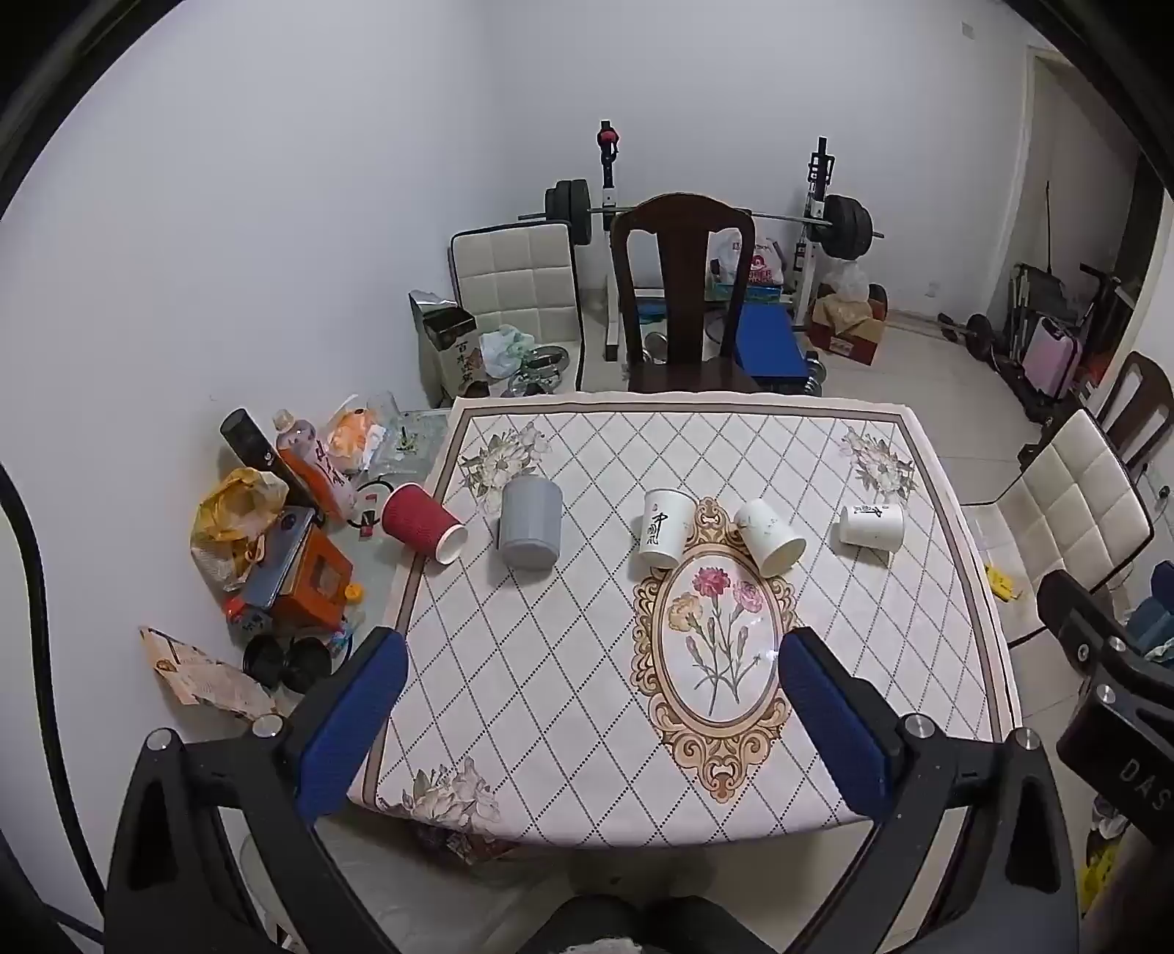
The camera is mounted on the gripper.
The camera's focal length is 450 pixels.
Cropping steadily from the left border, which object starts losing pixels first: the grey cup at (527, 531) or the plain white cup at (772, 541)? Format: JSON Answer: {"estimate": "the grey cup"}
For someone standing opposite the camera and facing it, is the plain white cup at (772, 541) to their left or right of the grey cup at (527, 531)? Format: JSON Answer: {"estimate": "left"}
